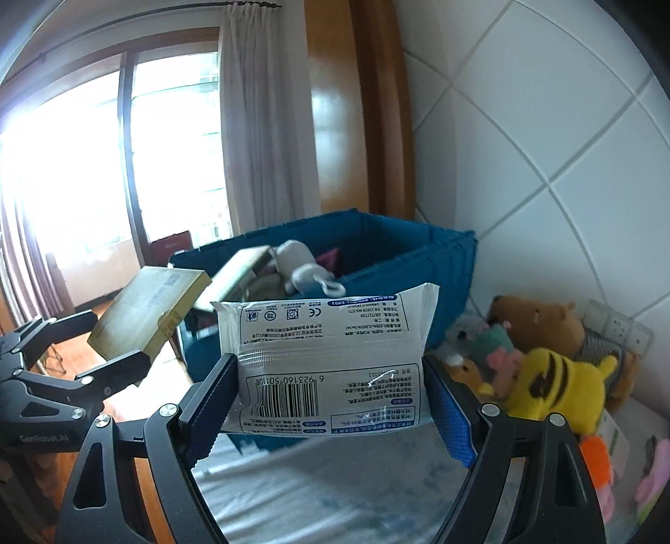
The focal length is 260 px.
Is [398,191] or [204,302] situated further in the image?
[398,191]

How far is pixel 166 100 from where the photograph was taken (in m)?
1.07

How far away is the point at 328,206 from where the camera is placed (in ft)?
3.40

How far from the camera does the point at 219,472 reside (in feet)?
1.14

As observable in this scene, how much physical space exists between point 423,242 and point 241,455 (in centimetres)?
63.2

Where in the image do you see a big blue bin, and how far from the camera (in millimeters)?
(419, 268), 382 millimeters

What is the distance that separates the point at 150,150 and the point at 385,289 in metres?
1.68

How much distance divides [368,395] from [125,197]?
1708 mm

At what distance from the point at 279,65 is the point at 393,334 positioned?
1821mm

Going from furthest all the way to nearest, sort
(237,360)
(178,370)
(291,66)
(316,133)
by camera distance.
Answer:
1. (178,370)
2. (291,66)
3. (316,133)
4. (237,360)

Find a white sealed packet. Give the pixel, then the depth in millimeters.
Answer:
(330,360), 102 millimeters

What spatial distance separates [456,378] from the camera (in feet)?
1.34

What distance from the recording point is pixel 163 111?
1.10m

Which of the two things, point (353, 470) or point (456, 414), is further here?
point (353, 470)

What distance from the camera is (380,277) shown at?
1.116 feet

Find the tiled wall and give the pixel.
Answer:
(544, 125)

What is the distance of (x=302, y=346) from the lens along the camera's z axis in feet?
0.34

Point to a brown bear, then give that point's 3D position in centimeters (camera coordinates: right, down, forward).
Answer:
(539,322), at (49.8, 9.0, 45.8)

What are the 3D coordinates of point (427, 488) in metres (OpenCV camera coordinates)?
(0.160, 0.336, 0.303)

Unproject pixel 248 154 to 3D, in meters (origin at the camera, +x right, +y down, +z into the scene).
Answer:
(-0.454, -0.723, 1.247)

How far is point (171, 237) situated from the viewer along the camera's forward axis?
138.9cm
